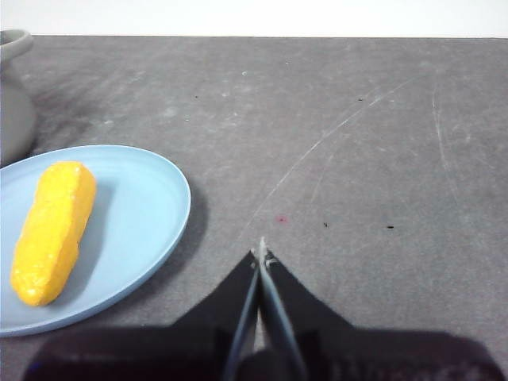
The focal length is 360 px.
Seen in the photo, is the light-blue plate at (141, 206) positioned left or right of the corn? Right.
Is the corn narrow enough to fit between gripper fingers that open to 1.9 cm? Answer yes or no. No.
